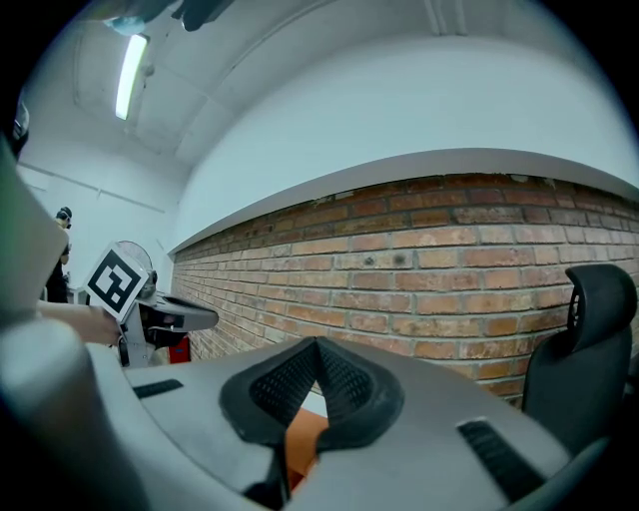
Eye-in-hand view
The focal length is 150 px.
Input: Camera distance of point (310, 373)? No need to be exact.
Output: approx. 10cm
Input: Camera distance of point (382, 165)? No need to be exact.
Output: approx. 32cm
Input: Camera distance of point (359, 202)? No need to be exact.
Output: approx. 47cm
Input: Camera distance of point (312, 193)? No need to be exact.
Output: approx. 47cm
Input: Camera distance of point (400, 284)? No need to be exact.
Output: approx. 36cm
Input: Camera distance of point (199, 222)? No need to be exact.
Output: approx. 91cm
